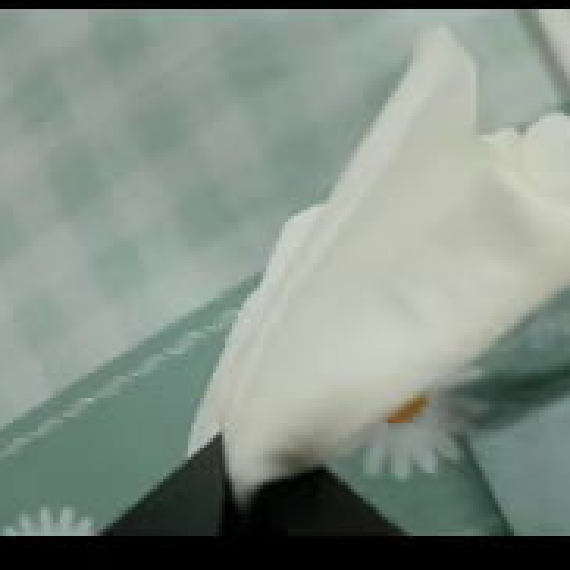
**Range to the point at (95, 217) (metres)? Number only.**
0.579

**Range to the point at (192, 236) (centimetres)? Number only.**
56.3

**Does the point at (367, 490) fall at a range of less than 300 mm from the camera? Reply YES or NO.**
NO

